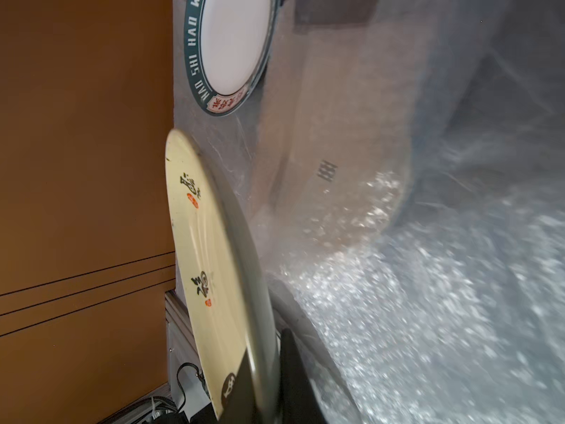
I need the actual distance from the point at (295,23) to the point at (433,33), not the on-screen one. 5.3 inches
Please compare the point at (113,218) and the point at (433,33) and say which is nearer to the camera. the point at (433,33)
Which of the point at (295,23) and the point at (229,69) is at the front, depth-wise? the point at (295,23)
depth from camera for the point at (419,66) 6.7 inches
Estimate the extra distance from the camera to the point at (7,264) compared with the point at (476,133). 9.4 inches
